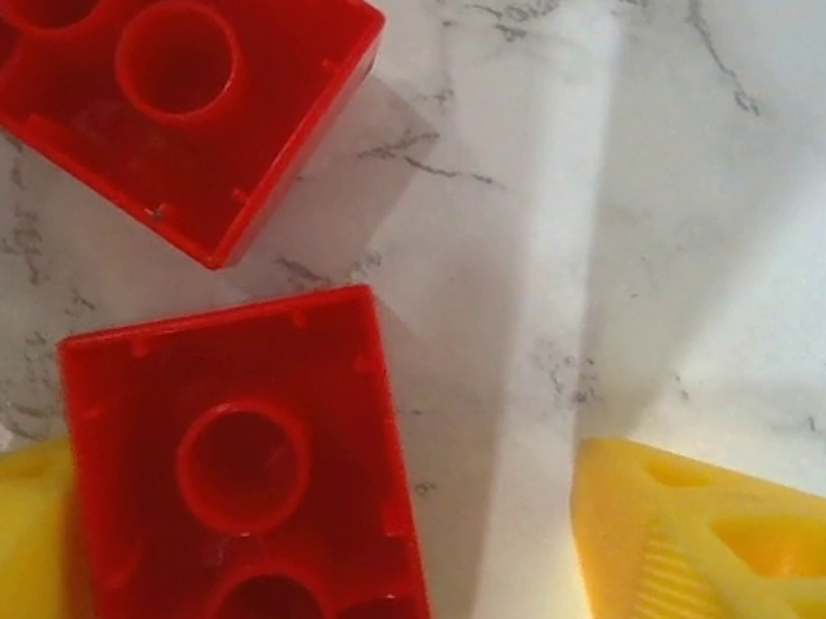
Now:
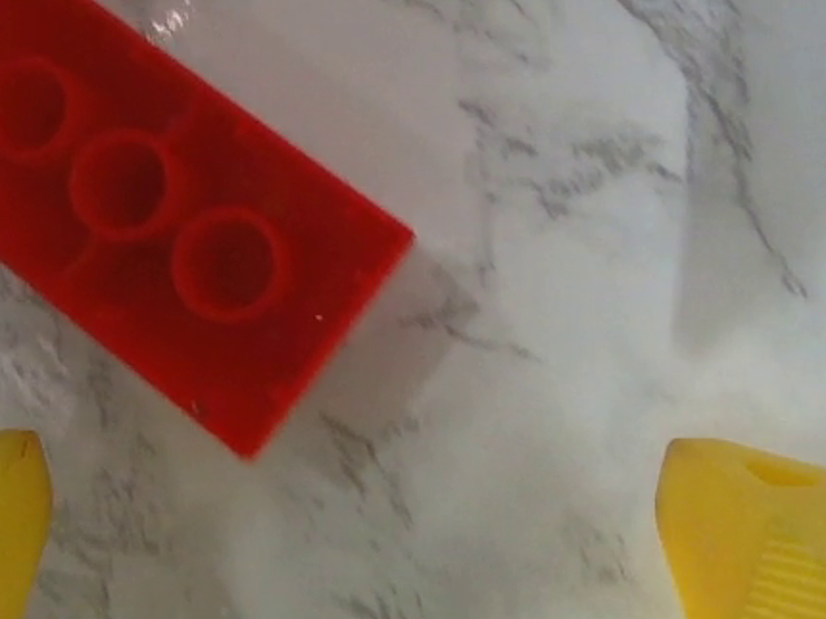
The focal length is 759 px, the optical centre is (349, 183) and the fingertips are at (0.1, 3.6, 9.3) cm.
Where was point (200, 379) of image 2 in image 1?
[153, 184]
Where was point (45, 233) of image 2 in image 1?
out of view
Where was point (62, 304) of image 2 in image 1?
out of view
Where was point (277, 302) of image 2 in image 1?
[236, 99]
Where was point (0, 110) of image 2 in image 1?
out of view
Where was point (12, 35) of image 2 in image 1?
out of view
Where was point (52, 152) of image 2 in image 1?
out of view
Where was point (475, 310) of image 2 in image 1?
[435, 138]
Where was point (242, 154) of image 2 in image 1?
out of view
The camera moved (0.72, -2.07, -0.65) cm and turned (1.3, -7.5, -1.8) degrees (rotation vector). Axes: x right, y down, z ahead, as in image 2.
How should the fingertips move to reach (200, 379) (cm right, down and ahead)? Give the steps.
Match in image 1: (153, 184)
Lens distortion: small
Without the rotation = (153, 184) rotated by (-1.3, 7.5, 1.8) degrees = (256, 197)
Parallax in y = 197 - 379 = -182 px
Pixels from centre = 197 - 183 = 14 px
Depth = (focal length × move down - pixels from centre × move ahead) / parallax = (759 × (-2.07) - 14 × (-0.65)) / (-182) = (-1571.13 - (-9.1)) / (-182) = -1562.03 / (-182) = 8.6 cm
Right of the camera = (x - centre x) × depth / focal length = (200 - 349) × 8.6 / 759 = -1.7 cm
Down from the camera = (y - centre y) × depth / focal length = (379 - 183) × 8.6 / 759 = 2.2 cm
From the fingertips = (right, down, depth) - fingertips = (-1.7, 2.2, 8.6) - (0.1, 3.6, 9.3) = (-1.8, -1.4, -0.7) cm
Would the fingertips close on that exact spot? maybe
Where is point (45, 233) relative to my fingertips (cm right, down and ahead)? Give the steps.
Match in image 1: out of view, so can't triangulate
Depth by eye ≈ 9.0 cm
Right of the camera = (x - centre x) × depth / focal length = (45 - 349) × 9.0 / 759 = -3.6 cm
Down from the camera = (y - centre y) × depth / focal length = (233 - 183) × 9.0 / 759 = 0.6 cm
From the fingertips = (right, down, depth) - fingertips = (-3.6, 0.6, 9.0) - (0.1, 3.6, 9.3) = (-3.7, -3.0, -0.3) cm
Would the fingertips close on that exact spot? no
